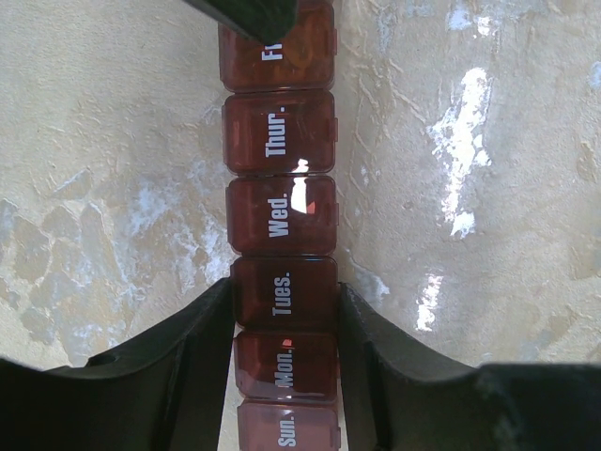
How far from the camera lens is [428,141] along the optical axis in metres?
0.142

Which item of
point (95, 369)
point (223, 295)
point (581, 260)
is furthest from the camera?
point (581, 260)

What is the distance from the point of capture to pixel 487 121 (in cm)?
13.8

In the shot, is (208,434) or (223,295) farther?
(223,295)

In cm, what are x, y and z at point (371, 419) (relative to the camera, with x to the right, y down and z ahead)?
(1.3, 3.8, 7.2)

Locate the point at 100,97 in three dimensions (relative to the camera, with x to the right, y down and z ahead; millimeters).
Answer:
(-88, -56, 155)

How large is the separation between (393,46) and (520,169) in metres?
0.068

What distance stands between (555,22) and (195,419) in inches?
6.82

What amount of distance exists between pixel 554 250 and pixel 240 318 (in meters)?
0.124

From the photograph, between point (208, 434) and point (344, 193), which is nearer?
point (208, 434)

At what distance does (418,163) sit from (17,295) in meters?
0.193

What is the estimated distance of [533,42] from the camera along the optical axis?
0.435ft

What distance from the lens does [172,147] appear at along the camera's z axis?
15.4cm

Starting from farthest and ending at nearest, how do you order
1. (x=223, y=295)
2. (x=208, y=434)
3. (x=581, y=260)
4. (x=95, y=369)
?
(x=581, y=260)
(x=223, y=295)
(x=208, y=434)
(x=95, y=369)

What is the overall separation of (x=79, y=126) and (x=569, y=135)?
199 millimetres

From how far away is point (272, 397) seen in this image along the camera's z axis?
0.447 feet

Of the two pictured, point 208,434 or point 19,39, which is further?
point 19,39

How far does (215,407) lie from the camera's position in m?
0.106

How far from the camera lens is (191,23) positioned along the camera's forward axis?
14.6cm

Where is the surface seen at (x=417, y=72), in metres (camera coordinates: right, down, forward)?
(0.042, -0.059, 0.139)

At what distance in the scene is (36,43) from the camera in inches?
6.10

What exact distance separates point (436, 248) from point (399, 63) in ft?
0.241

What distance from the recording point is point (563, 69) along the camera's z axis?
13.3 centimetres
